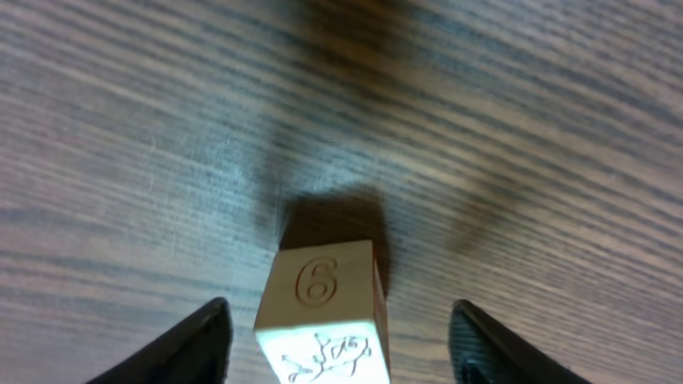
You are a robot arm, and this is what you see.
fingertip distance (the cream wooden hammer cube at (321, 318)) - 1.3 centimetres
